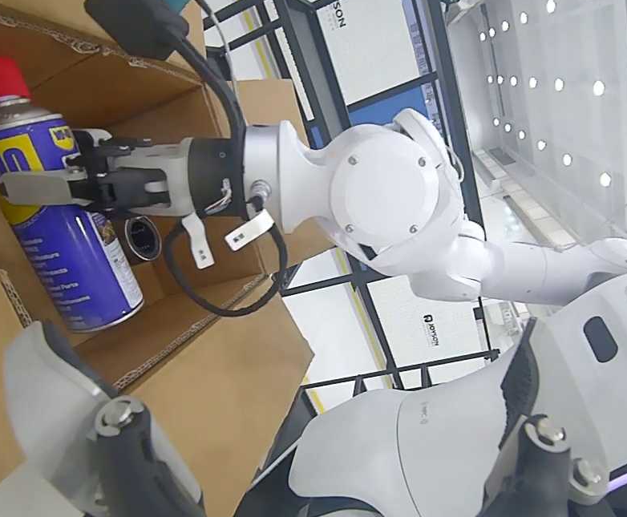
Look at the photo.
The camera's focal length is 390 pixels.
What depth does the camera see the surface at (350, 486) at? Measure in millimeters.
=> Approximately 479 mm.
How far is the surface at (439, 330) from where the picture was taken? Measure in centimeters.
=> Approximately 355.9 cm.
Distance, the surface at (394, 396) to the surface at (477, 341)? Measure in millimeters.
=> Approximately 3340 mm.
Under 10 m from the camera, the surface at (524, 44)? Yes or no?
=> Yes.
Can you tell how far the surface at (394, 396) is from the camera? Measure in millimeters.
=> Approximately 563 mm.
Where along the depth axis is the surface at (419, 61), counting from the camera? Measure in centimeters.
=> Approximately 282.5 cm.
